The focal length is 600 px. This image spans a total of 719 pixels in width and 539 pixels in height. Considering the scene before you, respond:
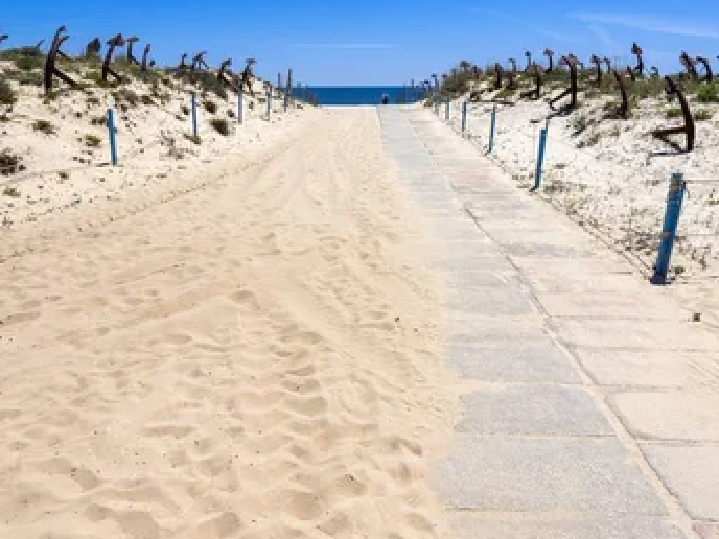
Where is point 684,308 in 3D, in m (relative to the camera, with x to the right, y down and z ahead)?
(3.25, 0.38, 5.98)

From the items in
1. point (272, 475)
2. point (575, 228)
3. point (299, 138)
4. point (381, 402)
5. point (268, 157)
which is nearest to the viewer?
point (272, 475)

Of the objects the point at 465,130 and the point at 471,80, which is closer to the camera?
the point at 465,130

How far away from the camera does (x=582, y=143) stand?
1556cm

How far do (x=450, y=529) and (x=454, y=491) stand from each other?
302 mm

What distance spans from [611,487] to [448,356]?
5.94 ft

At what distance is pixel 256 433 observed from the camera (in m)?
3.95

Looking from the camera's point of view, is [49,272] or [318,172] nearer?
[49,272]

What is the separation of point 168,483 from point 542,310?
12.9 feet

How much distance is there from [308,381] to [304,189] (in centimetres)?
791

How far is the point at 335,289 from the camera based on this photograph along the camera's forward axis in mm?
6501

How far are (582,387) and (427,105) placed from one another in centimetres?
3643

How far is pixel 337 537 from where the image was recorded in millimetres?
3101

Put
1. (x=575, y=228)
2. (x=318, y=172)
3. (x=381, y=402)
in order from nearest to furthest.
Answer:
(x=381, y=402) < (x=575, y=228) < (x=318, y=172)

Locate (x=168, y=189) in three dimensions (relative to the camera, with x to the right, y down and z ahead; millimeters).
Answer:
(-3964, -1678, 12429)

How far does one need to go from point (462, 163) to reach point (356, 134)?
8.09 meters

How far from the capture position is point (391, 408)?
426 centimetres

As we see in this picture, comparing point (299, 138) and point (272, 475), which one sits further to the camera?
point (299, 138)

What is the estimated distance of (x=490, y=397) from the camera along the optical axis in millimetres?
4421

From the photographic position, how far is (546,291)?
21.2 ft

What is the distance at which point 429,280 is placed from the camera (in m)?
6.84

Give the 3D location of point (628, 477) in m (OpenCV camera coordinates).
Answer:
(1.59, 1.22, 3.55)

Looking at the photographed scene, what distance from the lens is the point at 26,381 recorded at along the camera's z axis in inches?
181
